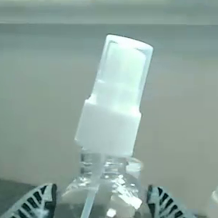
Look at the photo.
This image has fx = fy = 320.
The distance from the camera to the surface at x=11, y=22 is 417mm.
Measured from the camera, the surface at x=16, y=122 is 473mm away.
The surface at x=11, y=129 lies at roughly 479mm from the camera.
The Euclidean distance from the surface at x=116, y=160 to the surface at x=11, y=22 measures 350mm.
